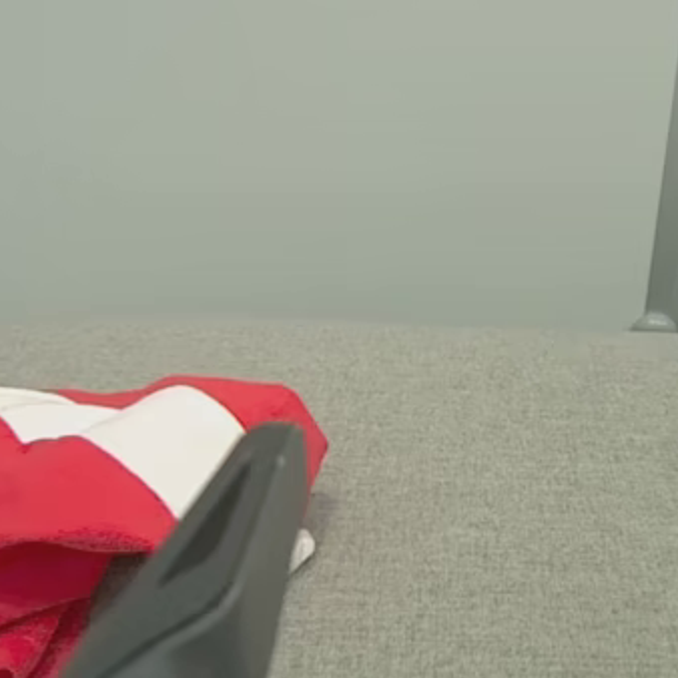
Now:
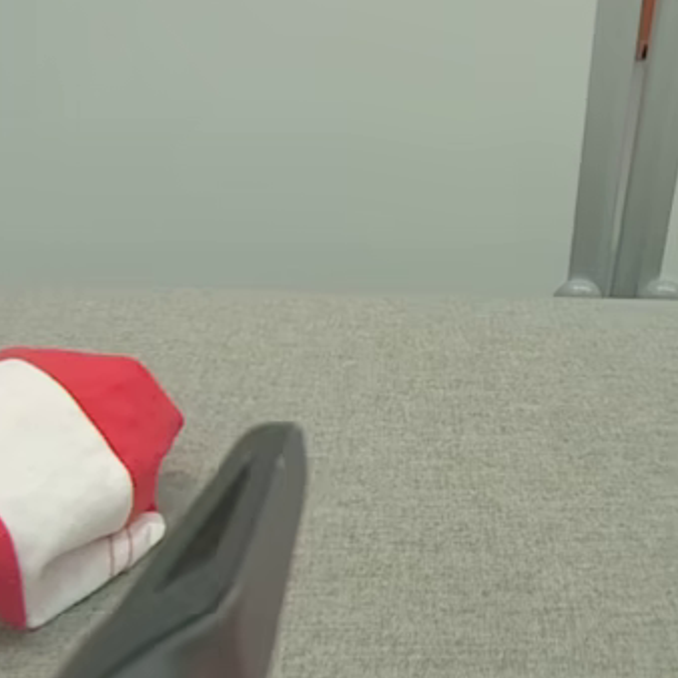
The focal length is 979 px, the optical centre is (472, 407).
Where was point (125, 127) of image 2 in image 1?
[223, 164]
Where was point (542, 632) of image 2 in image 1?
[671, 648]
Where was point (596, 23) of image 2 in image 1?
out of view
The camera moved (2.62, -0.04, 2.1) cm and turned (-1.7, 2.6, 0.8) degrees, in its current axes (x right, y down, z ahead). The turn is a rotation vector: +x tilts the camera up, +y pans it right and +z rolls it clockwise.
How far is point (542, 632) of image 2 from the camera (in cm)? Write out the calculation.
Same point in image 1: (671, 648)
Lens distortion: small
With the camera's turn undone = (671, 648) rotated by (1.7, -2.6, -0.8) degrees = (627, 613)
Parallax in x = 627 - 542 = 85 px
Pixels from centre = 627 - 472 = 155 px
Depth = (focal length × move right - pixels from centre × move ahead) / parallax = (979 × 2.62 - 155 × 2.1) / 85 = (2564.98 - 325.5) / 85 = 2239.48 / 85 = 26.3 cm
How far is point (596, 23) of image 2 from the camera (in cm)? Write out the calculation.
Same point in image 1: out of view, so can't triangulate
Estimated depth ≈ 68.7 cm
